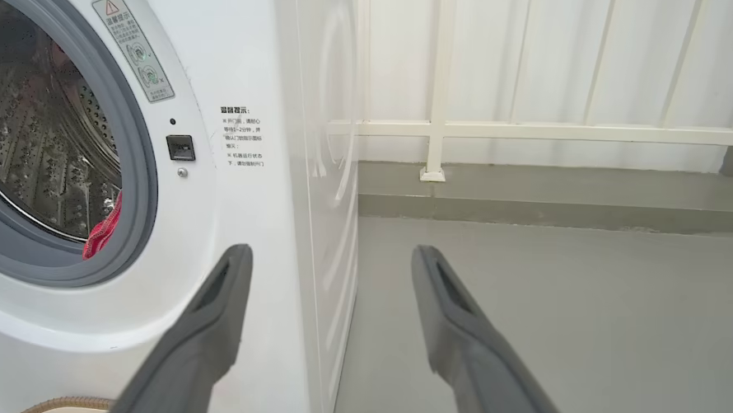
From the lens, the spot at pixel (155, 278) is about 385 mm away.
Comparing how far the spot at pixel (590, 186) and the spot at pixel (136, 182) are from the camera, the nearer is the spot at pixel (136, 182).
Of the spot at pixel (208, 363) and the spot at pixel (556, 101), the more distant from the viewpoint is the spot at pixel (556, 101).
